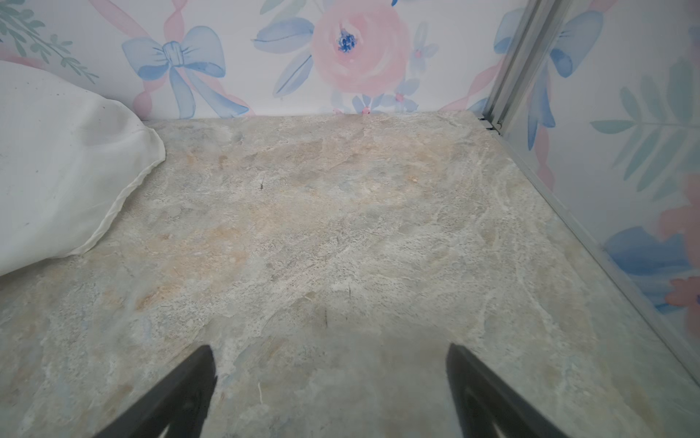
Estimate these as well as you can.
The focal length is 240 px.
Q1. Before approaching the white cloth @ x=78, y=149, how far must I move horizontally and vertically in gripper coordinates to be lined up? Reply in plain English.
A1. It's 0.248 m to the left and 0.035 m up in the gripper's frame.

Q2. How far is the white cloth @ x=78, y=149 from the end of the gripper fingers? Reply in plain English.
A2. Close to 0.313 m.

